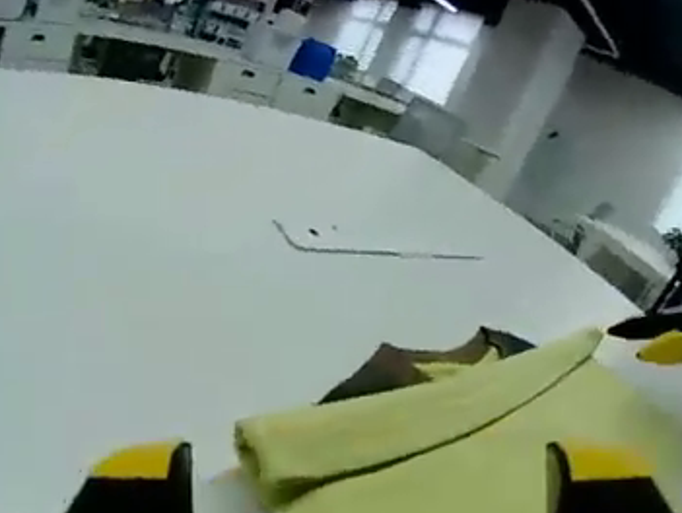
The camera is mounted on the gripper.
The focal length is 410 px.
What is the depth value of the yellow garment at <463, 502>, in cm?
16.6 centimeters.
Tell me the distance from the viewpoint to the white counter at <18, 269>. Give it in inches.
7.7 inches.
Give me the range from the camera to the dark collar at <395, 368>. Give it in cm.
24.7 centimeters.
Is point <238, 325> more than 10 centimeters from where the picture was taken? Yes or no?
Yes.
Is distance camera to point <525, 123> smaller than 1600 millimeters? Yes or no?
No.
